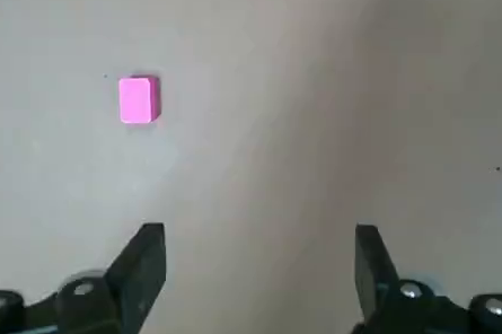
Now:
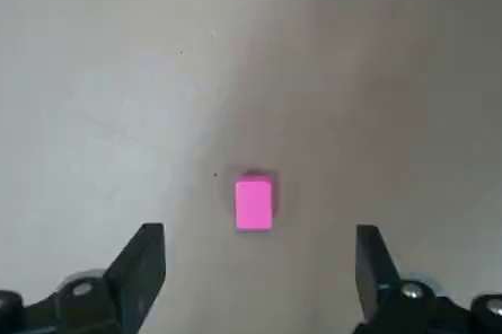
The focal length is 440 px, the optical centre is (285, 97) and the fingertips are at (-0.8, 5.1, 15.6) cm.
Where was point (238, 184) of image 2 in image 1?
[121, 81]
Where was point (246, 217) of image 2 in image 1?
[129, 111]
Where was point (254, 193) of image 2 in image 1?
[136, 90]
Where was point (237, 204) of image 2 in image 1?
[120, 100]
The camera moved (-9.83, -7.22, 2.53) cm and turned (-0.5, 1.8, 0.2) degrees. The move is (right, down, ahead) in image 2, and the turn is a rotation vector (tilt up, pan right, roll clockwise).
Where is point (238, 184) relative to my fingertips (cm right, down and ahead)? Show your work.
In image 1: (121, 81)
Lens distortion: small
Corrected for the turn = (121, 81) rotated by (0.5, -1.8, -0.2) degrees = (105, 78)
Shift in x = 105 − 238 = -133 px
Pixels from centre = 105 − 285 = -180 px
Depth = (focal length × move right − pixels from centre × move ahead) / shift = (440 × (-9.83) − (-180) × 2.53) / (-133) = (-4325.2 − (-455.4)) / (-133) = -3869.8 / (-133) = 29.1 cm
Right of the camera = (x − centre x) × depth / focal length = (238 − 285) × 29.1 / 440 = -3.1 cm
Down from the camera = (y − centre y) × depth / focal length = (184 − 97) × 29.1 / 440 = 5.8 cm
From the fingertips = (right, down, depth) − fingertips = (-3.1, 5.8, 29.1) − (-0.8, 5.1, 15.6) = (-2.3, 0.7, 13.5) cm
Between the fingers? no
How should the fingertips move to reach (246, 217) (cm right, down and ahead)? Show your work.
In image 1: (129, 111)
Lens distortion: small
Corrected for the turn = (129, 111) rotated by (0.5, -1.8, -0.2) degrees = (113, 108)
Shift in x = 113 − 246 = -133 px
Pixels from centre = 113 − 285 = -172 px
Depth = (focal length × move right − pixels from centre × move ahead) / shift = (440 × (-9.83) − (-172) × 2.53) / (-133) = (-4325.2 − (-435.16)) / (-133) = -3890.04 / (-133) = 29.2 cm
Right of the camera = (x − centre x) × depth / focal length = (246 − 285) × 29.2 / 440 = -2.6 cm
Down from the camera = (y − centre y) × depth / focal length = (217 − 97) × 29.2 / 440 = 8.0 cm
From the fingertips = (right, down, depth) − fingertips = (-2.6, 8.0, 29.2) − (-0.8, 5.1, 15.6) = (-1.8, 2.9, 13.6) cm
Between the fingers? no
